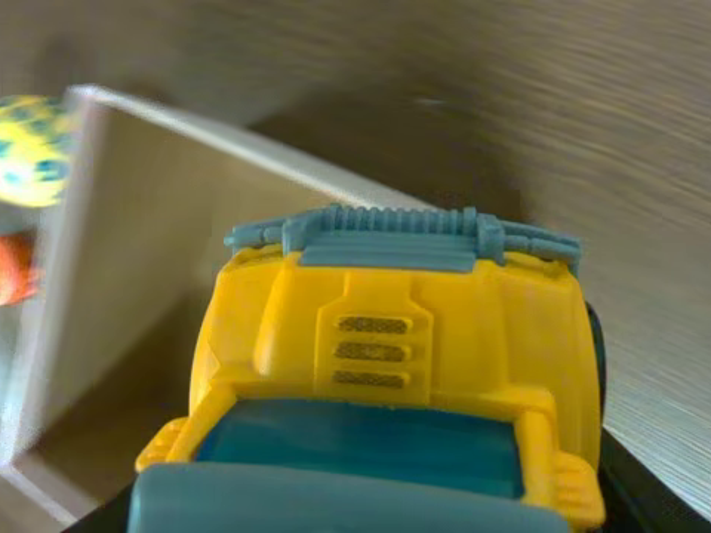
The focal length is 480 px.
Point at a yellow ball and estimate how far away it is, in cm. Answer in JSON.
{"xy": [17, 131], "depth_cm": 27.1}
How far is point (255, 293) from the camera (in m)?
0.067
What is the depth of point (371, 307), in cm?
6.1
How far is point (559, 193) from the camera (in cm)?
22.8
